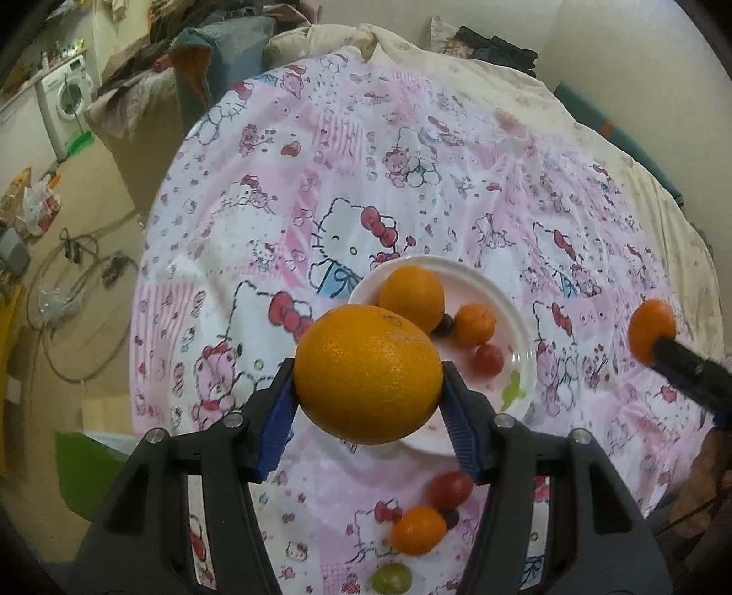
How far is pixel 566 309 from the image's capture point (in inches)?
12.08

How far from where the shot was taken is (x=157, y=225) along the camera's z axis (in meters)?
0.236

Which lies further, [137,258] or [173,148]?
[137,258]

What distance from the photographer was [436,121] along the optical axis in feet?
1.632

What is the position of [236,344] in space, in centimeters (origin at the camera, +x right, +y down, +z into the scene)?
(-10.2, 3.9, 20.0)

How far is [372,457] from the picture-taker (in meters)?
0.197

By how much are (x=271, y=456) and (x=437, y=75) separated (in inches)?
34.47

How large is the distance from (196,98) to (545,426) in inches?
22.87

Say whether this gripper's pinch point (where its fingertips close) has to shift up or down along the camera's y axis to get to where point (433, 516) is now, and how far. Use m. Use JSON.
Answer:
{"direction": "down", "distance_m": 0.129}

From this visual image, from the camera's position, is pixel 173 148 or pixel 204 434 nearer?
pixel 204 434

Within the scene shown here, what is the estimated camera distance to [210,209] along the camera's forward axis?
0.888ft

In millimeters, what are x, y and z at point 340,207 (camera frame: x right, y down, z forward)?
(-32, -100, 315)

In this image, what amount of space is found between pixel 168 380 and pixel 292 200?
224 mm

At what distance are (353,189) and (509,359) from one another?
26.8 centimetres

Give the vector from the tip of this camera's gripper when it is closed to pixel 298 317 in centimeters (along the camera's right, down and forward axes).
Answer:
(-5.6, -1.5, 9.5)

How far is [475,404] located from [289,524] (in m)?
0.169

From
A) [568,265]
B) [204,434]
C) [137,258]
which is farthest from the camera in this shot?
[137,258]

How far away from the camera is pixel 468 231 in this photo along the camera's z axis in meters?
0.343

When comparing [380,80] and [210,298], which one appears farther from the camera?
[380,80]

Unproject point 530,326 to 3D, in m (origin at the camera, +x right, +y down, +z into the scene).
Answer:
(0.187, 0.037, 0.286)

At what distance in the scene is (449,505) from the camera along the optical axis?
16.9cm

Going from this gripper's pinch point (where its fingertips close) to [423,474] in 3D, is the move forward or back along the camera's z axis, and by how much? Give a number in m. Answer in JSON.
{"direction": "forward", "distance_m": 0.065}

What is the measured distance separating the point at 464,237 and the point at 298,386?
0.984 feet

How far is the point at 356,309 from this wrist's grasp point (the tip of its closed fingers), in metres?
0.037

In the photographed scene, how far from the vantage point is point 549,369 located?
0.254 m

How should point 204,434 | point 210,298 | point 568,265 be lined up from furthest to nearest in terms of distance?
point 568,265, point 210,298, point 204,434

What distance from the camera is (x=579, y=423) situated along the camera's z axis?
23.1 centimetres
